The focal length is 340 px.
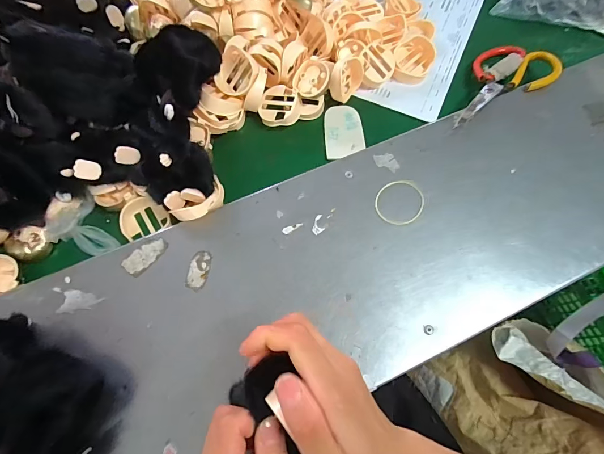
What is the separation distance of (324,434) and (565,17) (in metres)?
0.691

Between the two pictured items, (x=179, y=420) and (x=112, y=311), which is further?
(x=112, y=311)

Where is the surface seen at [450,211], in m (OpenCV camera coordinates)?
(0.169, -0.018, 0.386)

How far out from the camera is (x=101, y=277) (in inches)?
14.09

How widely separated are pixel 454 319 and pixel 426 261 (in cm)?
6.5

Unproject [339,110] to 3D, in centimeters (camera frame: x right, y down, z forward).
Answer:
(5.0, -15.7, 46.1)

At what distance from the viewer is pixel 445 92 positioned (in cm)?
48.6

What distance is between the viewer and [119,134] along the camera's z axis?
1.285 feet

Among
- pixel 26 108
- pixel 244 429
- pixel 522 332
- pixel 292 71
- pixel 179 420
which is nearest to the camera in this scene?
pixel 244 429

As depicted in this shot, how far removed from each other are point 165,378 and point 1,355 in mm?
127

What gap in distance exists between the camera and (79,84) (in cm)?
39.9

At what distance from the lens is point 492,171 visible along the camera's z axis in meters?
0.402

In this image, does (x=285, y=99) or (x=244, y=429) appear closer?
(x=244, y=429)

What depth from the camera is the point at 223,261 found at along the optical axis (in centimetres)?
36.5

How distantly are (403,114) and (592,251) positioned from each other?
27.4 centimetres

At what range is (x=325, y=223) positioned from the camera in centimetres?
38.2

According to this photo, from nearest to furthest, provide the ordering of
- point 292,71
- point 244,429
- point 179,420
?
point 244,429 → point 179,420 → point 292,71

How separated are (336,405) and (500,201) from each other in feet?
1.004

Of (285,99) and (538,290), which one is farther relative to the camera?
(285,99)

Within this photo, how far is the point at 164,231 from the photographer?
37.9 centimetres

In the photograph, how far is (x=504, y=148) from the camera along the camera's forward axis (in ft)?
1.347

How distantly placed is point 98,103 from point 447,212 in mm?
436

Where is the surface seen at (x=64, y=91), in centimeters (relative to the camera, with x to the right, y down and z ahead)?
(-27.4, -15.7, 39.3)
